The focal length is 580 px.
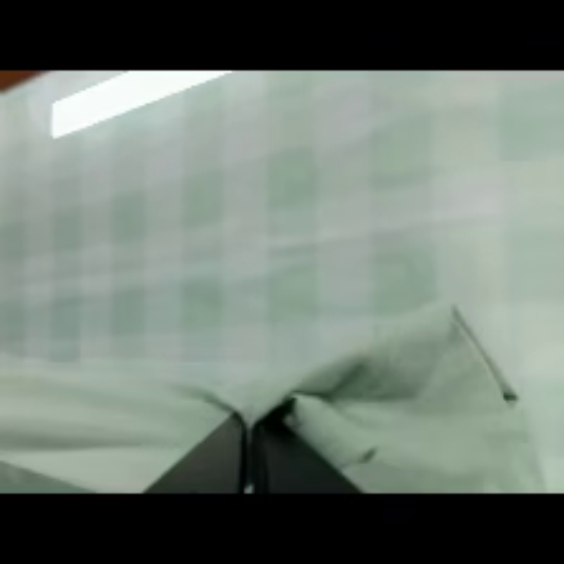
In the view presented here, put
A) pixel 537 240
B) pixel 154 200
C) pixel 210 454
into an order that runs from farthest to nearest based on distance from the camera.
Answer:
pixel 154 200 → pixel 537 240 → pixel 210 454

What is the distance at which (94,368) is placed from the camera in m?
0.51

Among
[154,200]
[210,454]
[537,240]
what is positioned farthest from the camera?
[154,200]

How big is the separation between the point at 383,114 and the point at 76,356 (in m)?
0.33

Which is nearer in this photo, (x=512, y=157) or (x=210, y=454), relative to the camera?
(x=210, y=454)

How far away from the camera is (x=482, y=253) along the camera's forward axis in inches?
13.10

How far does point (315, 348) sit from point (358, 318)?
36 millimetres

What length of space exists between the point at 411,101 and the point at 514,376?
0.581 feet

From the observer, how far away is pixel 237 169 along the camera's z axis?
42.7 cm

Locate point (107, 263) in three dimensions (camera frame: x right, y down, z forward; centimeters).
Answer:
(-12.0, -4.4, 50.1)

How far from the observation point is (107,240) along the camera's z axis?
19.74 inches

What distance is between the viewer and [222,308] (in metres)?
0.43

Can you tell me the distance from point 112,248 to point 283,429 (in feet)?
1.18

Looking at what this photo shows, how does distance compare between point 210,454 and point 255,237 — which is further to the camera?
point 255,237

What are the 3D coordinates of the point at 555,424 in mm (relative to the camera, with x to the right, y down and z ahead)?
(165, 59, 308)

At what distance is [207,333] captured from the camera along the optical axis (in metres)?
0.44

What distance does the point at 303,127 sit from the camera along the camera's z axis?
0.40m

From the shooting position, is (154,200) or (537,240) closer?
(537,240)

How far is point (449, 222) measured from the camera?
343 mm

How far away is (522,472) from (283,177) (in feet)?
0.78

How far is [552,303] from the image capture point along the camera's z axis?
31.1 cm

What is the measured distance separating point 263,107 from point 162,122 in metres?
0.10

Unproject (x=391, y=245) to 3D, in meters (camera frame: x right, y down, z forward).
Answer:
(0.092, -0.043, 0.362)
